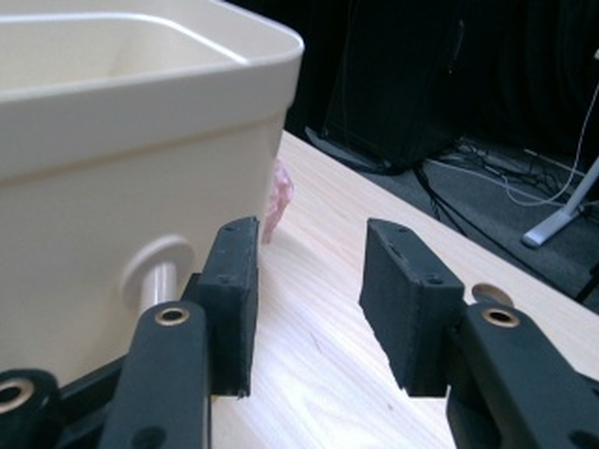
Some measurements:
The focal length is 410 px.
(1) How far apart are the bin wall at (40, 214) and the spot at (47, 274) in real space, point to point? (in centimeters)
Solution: The real-world distance between the bin wall at (40, 214) and the spot at (47, 274) is approximately 1.8 centimetres.
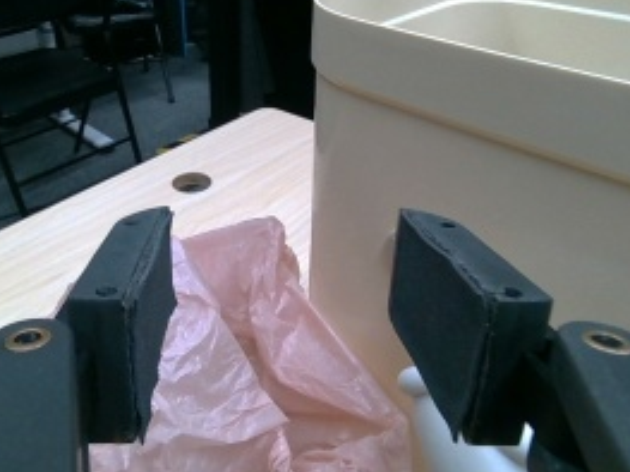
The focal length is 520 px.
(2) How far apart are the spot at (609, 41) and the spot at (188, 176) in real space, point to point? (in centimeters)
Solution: The real-world distance between the spot at (609, 41) and the spot at (188, 176) is approximately 49.3 centimetres.
